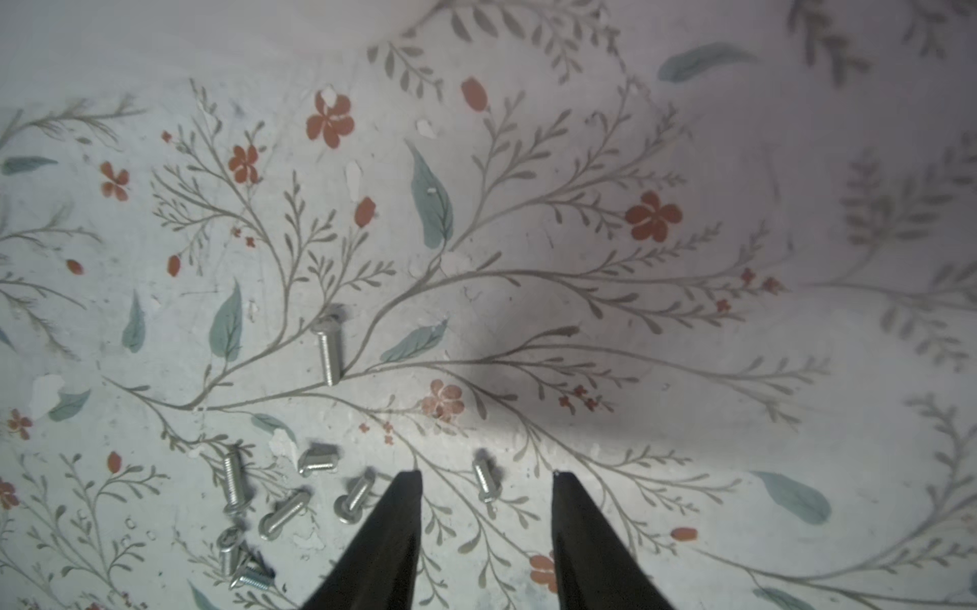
TCP aim correction toward the long screw located at <235, 494> = Left by 105 millimetres; down by 45 millimetres
jaw tip to the short screw located at <483, 473> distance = 28 millimetres
fingertips to the long screw located at <235, 494> along approach axis = 30 millimetres
